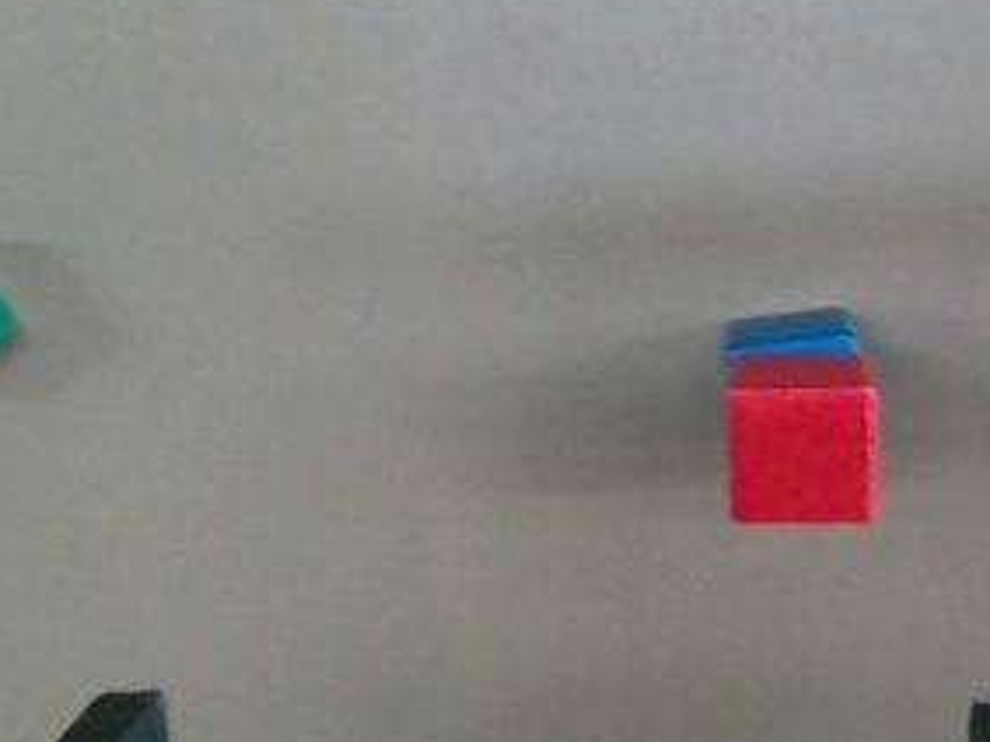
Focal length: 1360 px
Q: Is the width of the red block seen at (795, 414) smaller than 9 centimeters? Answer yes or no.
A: yes
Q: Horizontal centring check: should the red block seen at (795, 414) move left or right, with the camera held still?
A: left
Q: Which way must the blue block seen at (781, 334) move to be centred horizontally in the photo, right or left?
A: left
